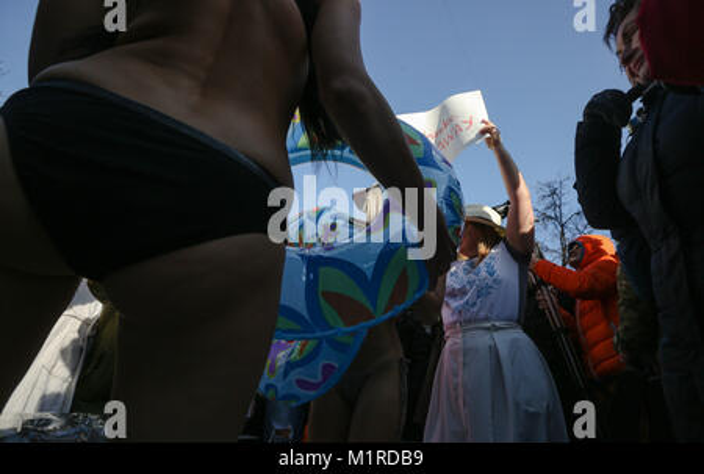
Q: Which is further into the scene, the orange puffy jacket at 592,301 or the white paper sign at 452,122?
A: The orange puffy jacket
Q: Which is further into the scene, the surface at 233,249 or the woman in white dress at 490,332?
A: The woman in white dress at 490,332
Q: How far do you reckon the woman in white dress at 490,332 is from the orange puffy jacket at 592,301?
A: 1.03 meters
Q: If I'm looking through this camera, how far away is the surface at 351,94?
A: 1.72 meters
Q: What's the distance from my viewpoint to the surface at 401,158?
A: 1.76 meters
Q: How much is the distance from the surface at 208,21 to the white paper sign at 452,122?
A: 1.76 meters
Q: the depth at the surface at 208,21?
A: 1.62 meters
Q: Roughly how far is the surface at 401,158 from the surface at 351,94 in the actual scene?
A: 0.23 meters
